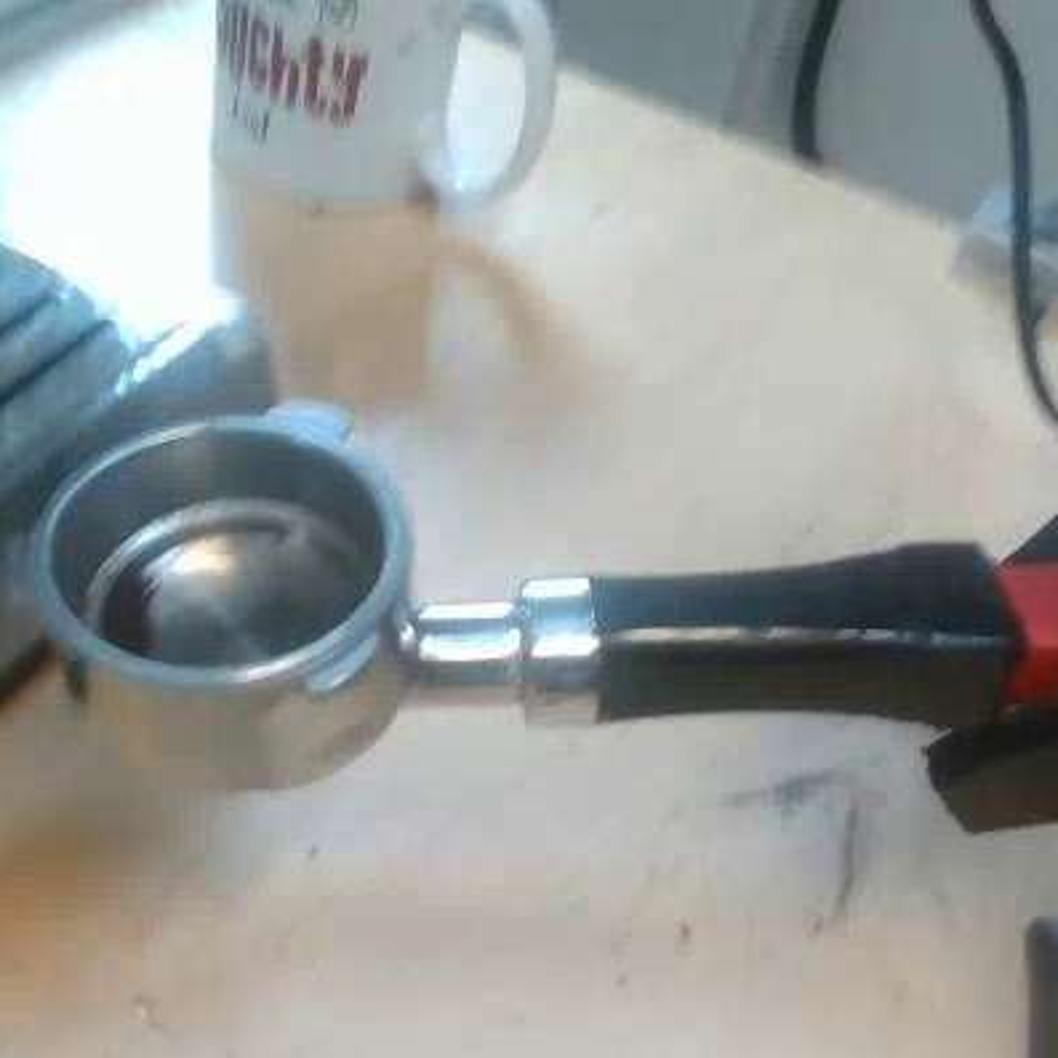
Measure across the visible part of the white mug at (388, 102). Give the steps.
Physical span ≈ 11.6 cm
Edge pixels: (214, 102), (552, 102)
Span in pixels = 552 - 214 = 338 px
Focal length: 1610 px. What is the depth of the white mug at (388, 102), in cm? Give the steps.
Depth = focal length * physical span / span in pixels = 1610 * 11.6 / 338 = 55.3 cm
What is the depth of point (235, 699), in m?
0.258
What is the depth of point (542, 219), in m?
0.568
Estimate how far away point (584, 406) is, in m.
0.496
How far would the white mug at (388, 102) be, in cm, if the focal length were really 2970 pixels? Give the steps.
Depth = focal length * physical span / span in pixels = 2970 * 11.6 / 338 = 101.9 cm
